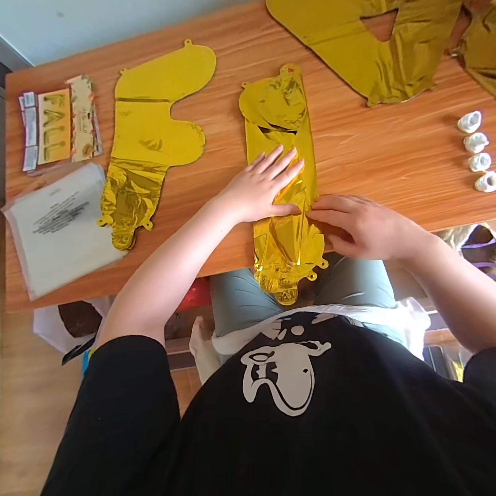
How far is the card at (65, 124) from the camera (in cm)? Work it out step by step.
Opposite edges: (76, 76), (76, 162)
Real size ≈ 18.5 cm
Apparent size = 162 - 76 = 86 px
Focal length ≈ 210 px
Depth = focal length * real size / apparent size = 210 * 18.5 / 86 = 45.2 cm
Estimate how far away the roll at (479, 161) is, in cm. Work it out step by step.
Opposite edges: (467, 162), (491, 162)
Real size ≈ 3.9 cm
Apparent size = 491 - 467 = 24 px
Depth = focal length * real size / apparent size = 210 * 3.9 / 24 = 34.1 cm
